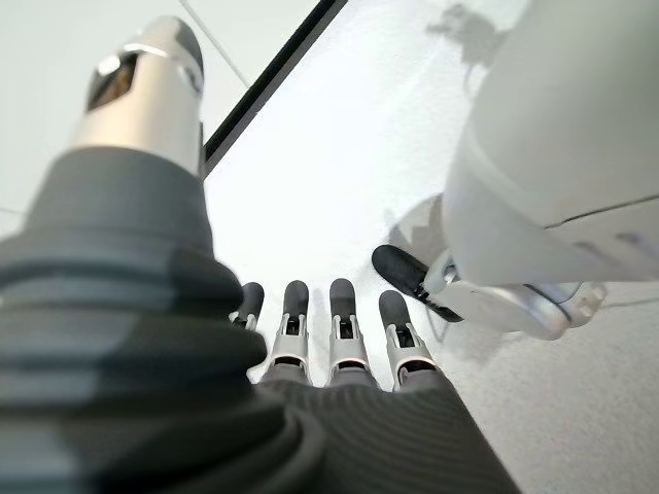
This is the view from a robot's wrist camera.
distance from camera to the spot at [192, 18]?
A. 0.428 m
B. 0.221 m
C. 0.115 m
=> A. 0.428 m
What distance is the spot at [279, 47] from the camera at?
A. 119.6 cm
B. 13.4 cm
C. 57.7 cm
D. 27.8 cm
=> C. 57.7 cm
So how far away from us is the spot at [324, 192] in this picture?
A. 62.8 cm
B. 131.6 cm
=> A. 62.8 cm
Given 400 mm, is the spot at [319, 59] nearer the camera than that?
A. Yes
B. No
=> B. No
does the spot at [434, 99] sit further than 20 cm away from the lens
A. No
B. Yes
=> B. Yes
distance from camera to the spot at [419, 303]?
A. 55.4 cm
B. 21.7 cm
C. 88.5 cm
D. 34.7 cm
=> A. 55.4 cm
